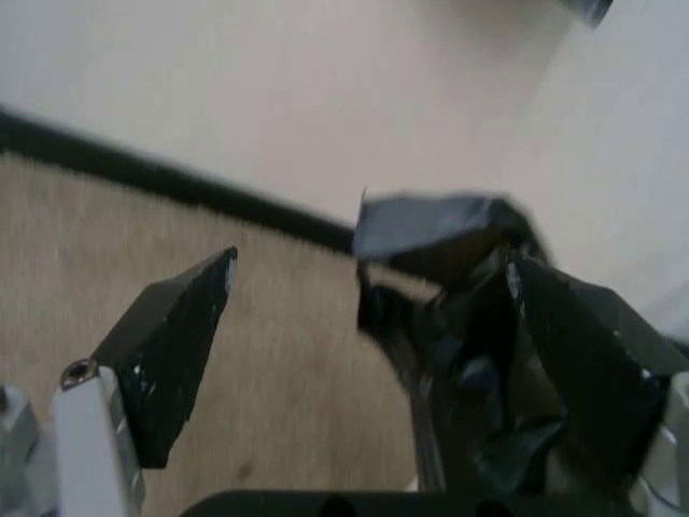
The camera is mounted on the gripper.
1. Find the depth of pixel <480, 28>.
46.3 centimetres
2. What is the distance between the camera and pixel <431, 116>?
52.1 centimetres
3. Give me the depth of pixel <659, 67>.
50.1 centimetres
4. What is the depth value of pixel <44, 208>?
48.9 centimetres
